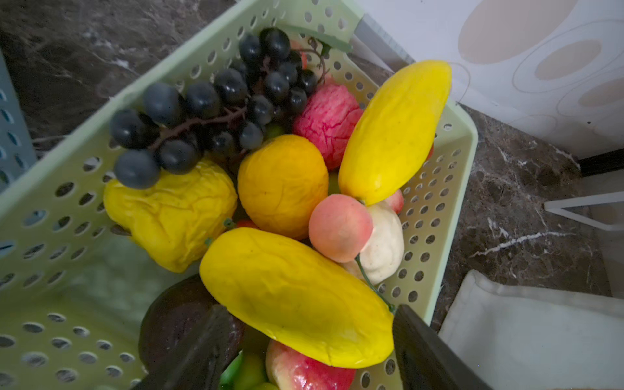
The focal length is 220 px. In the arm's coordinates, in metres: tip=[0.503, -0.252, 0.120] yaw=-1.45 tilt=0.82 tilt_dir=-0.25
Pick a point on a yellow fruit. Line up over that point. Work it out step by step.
Yellow fruit: pixel (393, 136)
Spot straight below the gripper: (298, 315)
Offset right in the picture ≈ 0.059 m
Offset up in the picture ≈ 0.095 m
Picture right, in the arm's axes = (cos(yaw), sin(yaw)) = (cos(-1.45), sin(-1.45)) = (0.121, -0.993)
Picture up, in the arm's axes = (-sin(yaw), cos(yaw)) = (0.993, 0.121)
Move = offset right × picture right + offset up × picture up = 0.059 × (0.121, -0.993) + 0.095 × (0.993, 0.121) = (0.101, -0.047) m
Goal = tip + move = (0.503, -0.252) + (0.101, -0.047) = (0.604, -0.299) m
Length of the move = √(0.101² + (-0.047)²) = 0.111 m
Lined up already (within 0.02 m)? 0.111 ≥ 0.02, so no
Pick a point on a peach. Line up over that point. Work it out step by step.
Peach: pixel (341, 220)
Spot straight below the gripper: (298, 315)
Offset right in the picture ≈ 0.026 m
Offset up in the picture ≈ 0.044 m
Picture right, in the arm's axes = (cos(yaw), sin(yaw)) = (cos(-1.45), sin(-1.45)) = (0.121, -0.993)
Picture up, in the arm's axes = (-sin(yaw), cos(yaw)) = (0.993, 0.121)
Move = offset right × picture right + offset up × picture up = 0.026 × (0.121, -0.993) + 0.044 × (0.993, 0.121) = (0.047, -0.020) m
Goal = tip + move = (0.503, -0.252) + (0.047, -0.020) = (0.550, -0.272) m
Length of the move = √(0.047² + (-0.020)²) = 0.051 m
Lined up already (within 0.02 m)? 0.051 ≥ 0.02, so no
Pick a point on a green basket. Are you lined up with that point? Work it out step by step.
Green basket: pixel (81, 282)
Spot straight below the gripper: (298, 315)
Offset right in the picture ≈ -0.120 m
Offset up in the picture ≈ 0.012 m
Picture right, in the arm's axes = (cos(yaw), sin(yaw)) = (cos(-1.45), sin(-1.45)) = (0.121, -0.993)
Picture up, in the arm's axes = (-sin(yaw), cos(yaw)) = (0.993, 0.121)
Move = offset right × picture right + offset up × picture up = -0.120 × (0.121, -0.993) + 0.012 × (0.993, 0.121) = (-0.003, 0.121) m
Goal = tip + move = (0.503, -0.252) + (-0.003, 0.121) = (0.500, -0.131) m
Length of the move = √((-0.003)² + 0.121²) = 0.121 m
Lined up (within 0.02 m)? 0.121 ≥ 0.02, so no
